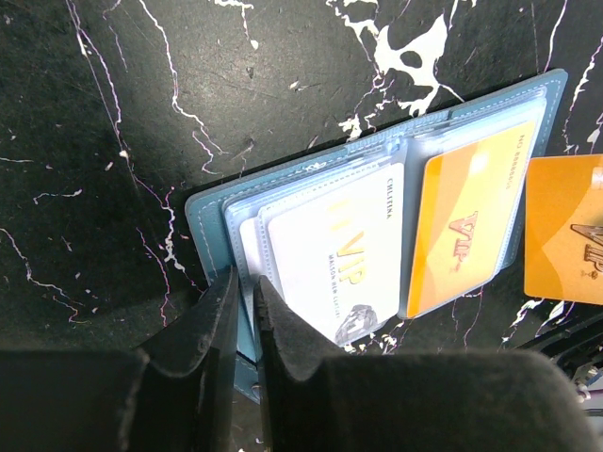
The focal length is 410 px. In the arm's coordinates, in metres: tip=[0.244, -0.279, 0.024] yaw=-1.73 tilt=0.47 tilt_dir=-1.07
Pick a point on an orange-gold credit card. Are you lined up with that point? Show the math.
Orange-gold credit card: at (588, 190)
Spot straight below the gripper: (243, 278)
Offset right in the image ≈ 0.144 m
Offset up in the image ≈ 0.019 m
Image right, in the arm's axes = (cos(yaw), sin(yaw)) = (cos(-1.73), sin(-1.73)) = (-0.159, -0.987)
Image up, in the arm's axes = (-sin(yaw), cos(yaw)) = (0.987, -0.159)
Move = offset right × image right + offset up × image up = 0.144 × (-0.159, -0.987) + 0.019 × (0.987, -0.159) = (-0.004, -0.145) m
Target = tip + move = (0.244, -0.279) + (-0.004, -0.145) = (0.240, -0.424) m
Length of the move = √((-0.004)² + (-0.145)²) = 0.145 m
Lined up (within 0.02 m)? 0.145 ≥ 0.02, so no
